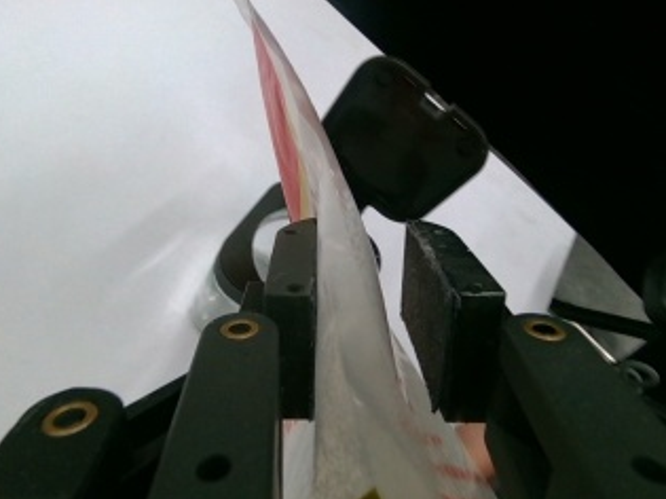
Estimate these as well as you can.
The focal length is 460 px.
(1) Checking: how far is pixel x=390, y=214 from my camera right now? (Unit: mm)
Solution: 249 millimeters
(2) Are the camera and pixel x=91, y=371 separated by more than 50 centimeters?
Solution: No
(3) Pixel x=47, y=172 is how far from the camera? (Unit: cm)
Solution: 27.0 centimeters
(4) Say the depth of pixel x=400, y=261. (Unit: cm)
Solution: 36.5 centimeters
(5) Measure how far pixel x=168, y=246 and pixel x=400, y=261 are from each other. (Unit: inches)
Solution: 7.0 inches
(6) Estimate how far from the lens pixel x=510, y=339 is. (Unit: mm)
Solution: 74 millimeters
